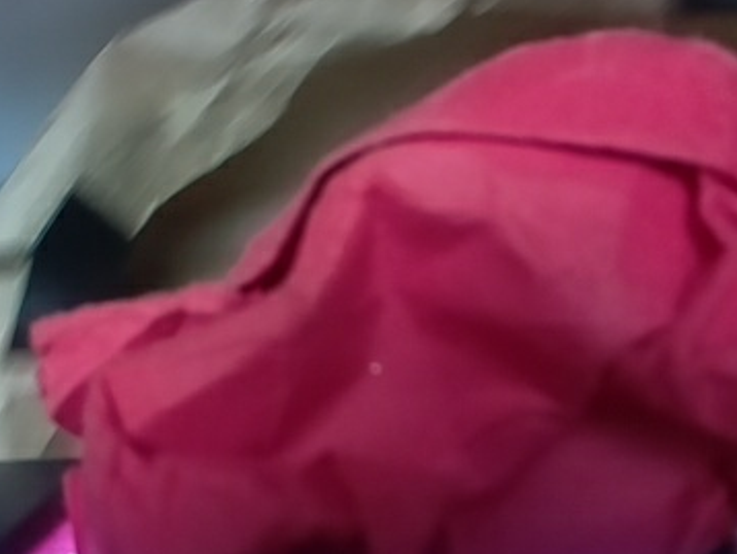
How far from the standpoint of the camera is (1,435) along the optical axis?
121mm

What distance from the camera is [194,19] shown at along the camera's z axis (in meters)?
0.129

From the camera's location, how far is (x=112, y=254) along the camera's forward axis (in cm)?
14.0

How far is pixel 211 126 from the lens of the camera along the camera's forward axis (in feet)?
0.467

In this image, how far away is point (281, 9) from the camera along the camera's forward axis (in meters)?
0.131

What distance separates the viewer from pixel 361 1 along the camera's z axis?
13.5 cm

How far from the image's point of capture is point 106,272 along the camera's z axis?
0.458ft

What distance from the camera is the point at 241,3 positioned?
0.426 feet

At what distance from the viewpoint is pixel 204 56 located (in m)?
0.133
